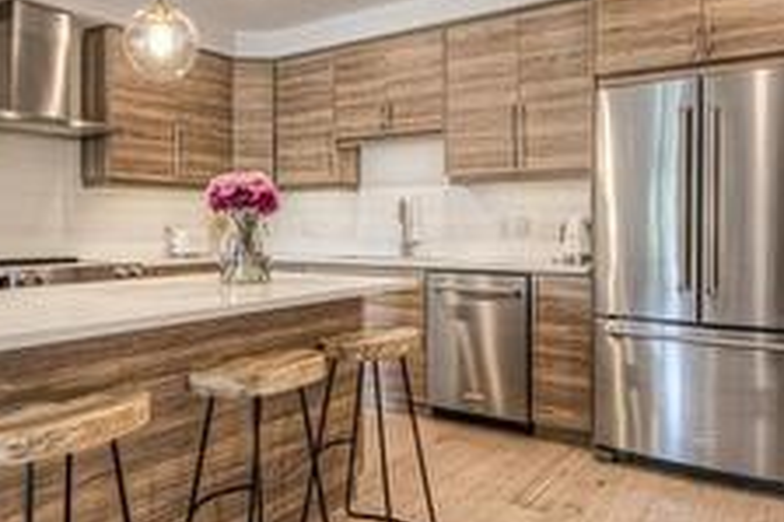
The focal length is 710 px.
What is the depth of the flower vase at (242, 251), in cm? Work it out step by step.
Endpoints: (245, 210), (245, 284)
Physical span: about 27.5 cm
Span in the image = 284 - 210 = 74 px
Depth = focal length * physical span / span in the image = 710 * 27.5 / 74 = 263.9 cm
